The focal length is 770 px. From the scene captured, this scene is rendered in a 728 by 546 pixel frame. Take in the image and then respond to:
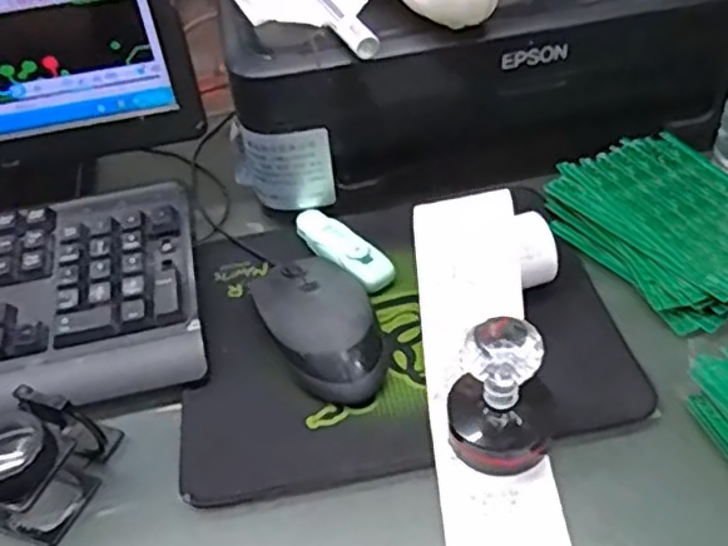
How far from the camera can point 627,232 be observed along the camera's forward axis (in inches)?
18.67

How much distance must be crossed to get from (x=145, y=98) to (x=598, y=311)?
314 millimetres

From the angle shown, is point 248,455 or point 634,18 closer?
point 248,455

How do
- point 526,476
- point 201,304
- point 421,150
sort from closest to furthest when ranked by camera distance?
point 526,476 < point 201,304 < point 421,150

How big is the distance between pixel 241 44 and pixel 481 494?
1.048ft

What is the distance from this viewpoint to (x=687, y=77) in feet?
1.707

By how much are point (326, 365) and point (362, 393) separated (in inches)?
0.98

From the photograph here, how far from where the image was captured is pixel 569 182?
515mm

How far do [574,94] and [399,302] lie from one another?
192 mm

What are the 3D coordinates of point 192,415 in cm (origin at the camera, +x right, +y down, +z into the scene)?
(-9.4, 7.8, 42.4)

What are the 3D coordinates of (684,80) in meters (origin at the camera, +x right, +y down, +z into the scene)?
(0.222, -0.133, 0.522)

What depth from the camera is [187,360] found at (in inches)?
17.37

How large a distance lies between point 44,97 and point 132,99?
0.173ft

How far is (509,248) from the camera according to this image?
432 mm

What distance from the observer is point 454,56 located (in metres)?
0.492

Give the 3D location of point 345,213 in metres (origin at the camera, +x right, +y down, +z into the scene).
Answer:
(-0.013, -0.042, 0.541)

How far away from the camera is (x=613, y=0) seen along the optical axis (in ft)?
1.603

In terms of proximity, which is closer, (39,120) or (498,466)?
(498,466)

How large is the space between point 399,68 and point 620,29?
0.484ft

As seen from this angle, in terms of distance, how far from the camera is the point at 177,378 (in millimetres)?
438

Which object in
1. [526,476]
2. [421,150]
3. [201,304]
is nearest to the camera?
[526,476]

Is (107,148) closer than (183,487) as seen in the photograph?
No

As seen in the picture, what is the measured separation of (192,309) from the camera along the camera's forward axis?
45.5 centimetres
